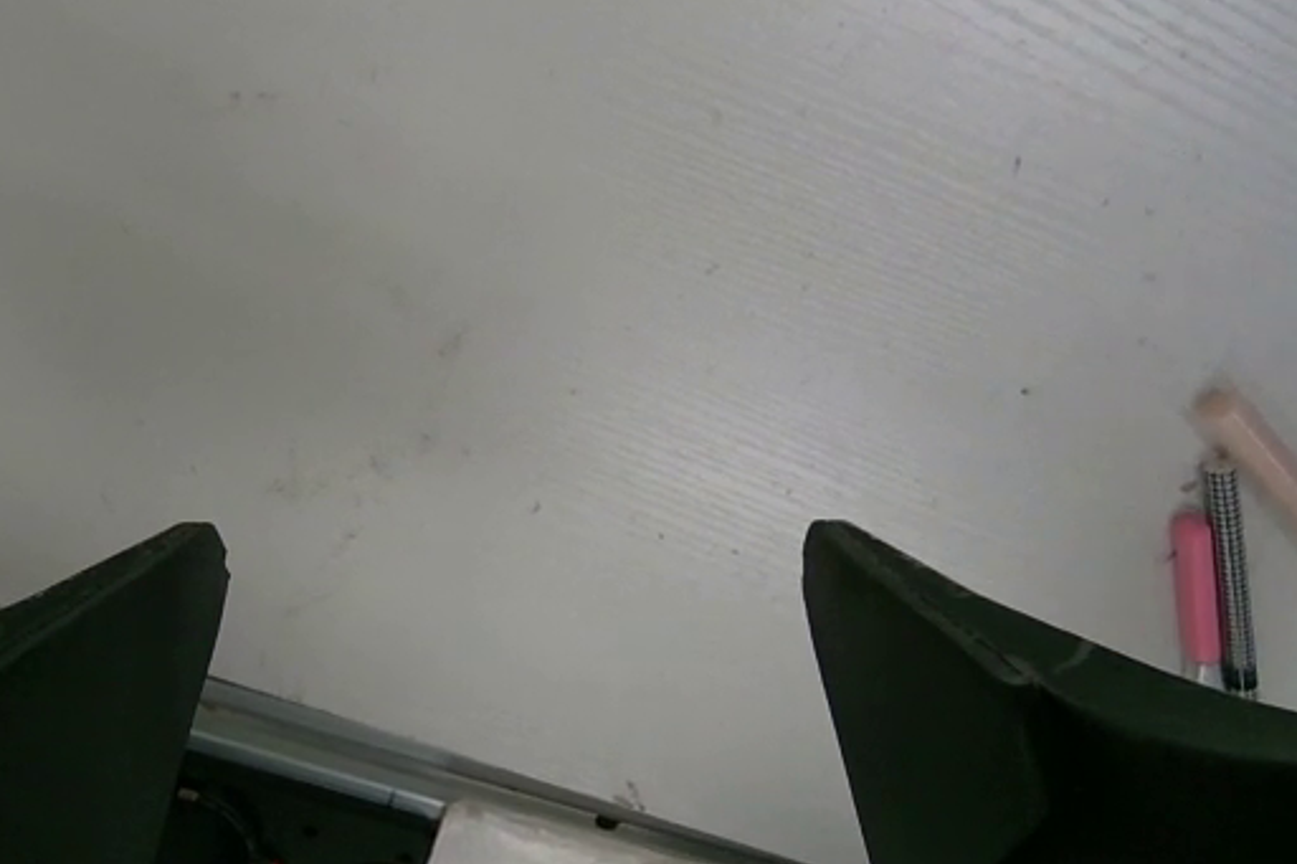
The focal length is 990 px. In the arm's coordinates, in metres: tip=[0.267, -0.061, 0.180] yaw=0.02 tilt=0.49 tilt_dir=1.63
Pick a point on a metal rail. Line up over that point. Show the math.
Metal rail: at (241, 723)
Where the gripper would land: (539, 271)
Gap right in the image ≈ -0.119 m
Gap up in the image ≈ -0.181 m
Image right, in the arm's axes = (cos(yaw), sin(yaw)) = (cos(0.02), sin(0.02)) = (1.000, 0.020)
Image up, in the arm's axes = (-sin(yaw), cos(yaw)) = (-0.020, 1.000)
Move = gap right * image right + gap up * image up = -0.119 * (1.000, 0.020) + (-0.181) * (-0.020, 1.000) = (-0.115, -0.183) m
New position = tip + move = (0.267, -0.061) + (-0.115, -0.183) = (0.152, -0.244) m
Length of the move = sqrt((-0.115)^2 + (-0.183)^2) = 0.216 m
Lined up before moving (within 0.02 m)? 0.216 >= 0.02, so no
